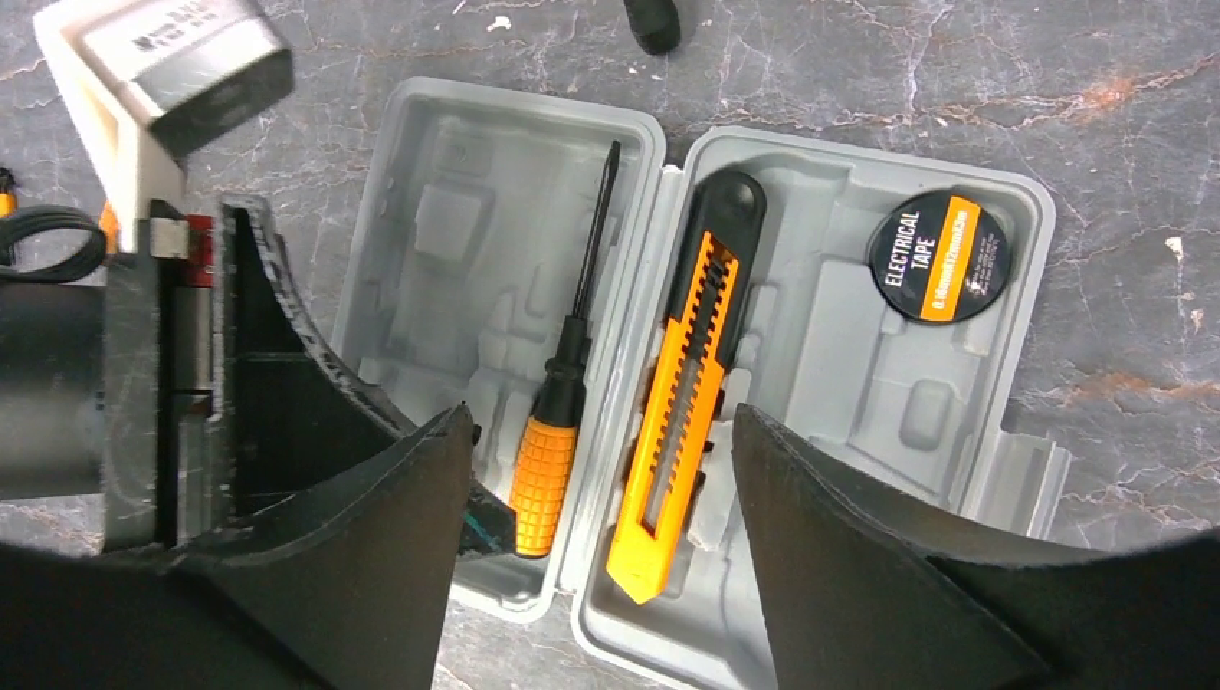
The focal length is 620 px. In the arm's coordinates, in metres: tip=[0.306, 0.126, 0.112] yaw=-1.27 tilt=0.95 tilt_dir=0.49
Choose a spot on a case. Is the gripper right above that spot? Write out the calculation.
Case: at (886, 387)
Where the gripper would land: (659, 404)
Gap right in the picture ~ 0.079 m
Gap up in the picture ~ 0.007 m
Picture right, in the arm's axes = (cos(yaw), sin(yaw)) = (cos(-1.27), sin(-1.27)) = (0.296, -0.955)
Picture up, in the arm's axes = (-sin(yaw), cos(yaw)) = (0.955, 0.296)
Move = gap right * picture right + gap up * picture up = 0.079 * (0.296, -0.955) + 0.007 * (0.955, 0.296) = (0.030, -0.073) m
Target = tip + move = (0.306, 0.126) + (0.030, -0.073) = (0.336, 0.053) m
Length of the move = sqrt(0.030**2 + (-0.073)**2) = 0.079 m
Lined up (within 0.02 m)? 0.079 >= 0.02, so no
